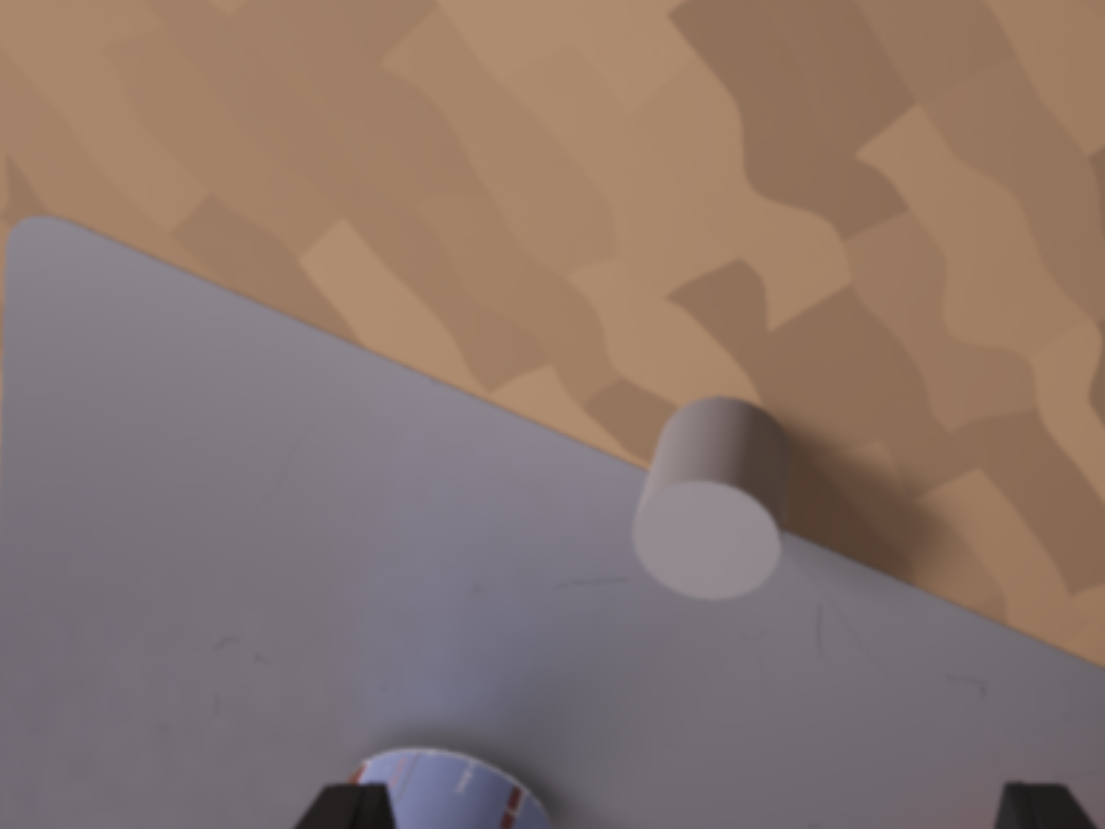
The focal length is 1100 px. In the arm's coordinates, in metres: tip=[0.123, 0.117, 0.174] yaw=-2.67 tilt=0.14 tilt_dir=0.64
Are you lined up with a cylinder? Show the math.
Cylinder: at (716, 499)
Going straight down, the gripper lands at: (766, 387)
Error right in the image ≈ -0.006 m
Error up in the image ≈ -0.005 m
Image right, in the arm's axes = (cos(yaw), sin(yaw)) = (cos(-2.67), sin(-2.67)) = (-0.891, -0.454)
Image up, in the arm's axes = (-sin(yaw), cos(yaw)) = (0.454, -0.891)
Move = error right × image right + error up × image up = -0.006 × (-0.891, -0.454) + (-0.005) × (0.454, -0.891) = (0.003, 0.007) m
Goal = tip + move = (0.123, 0.117) + (0.003, 0.007) = (0.126, 0.124) m
Distance to move = √(0.003² + 0.007²) = 0.008 m
Lined up (within 0.02 m)? 0.008 < 0.02, so yes
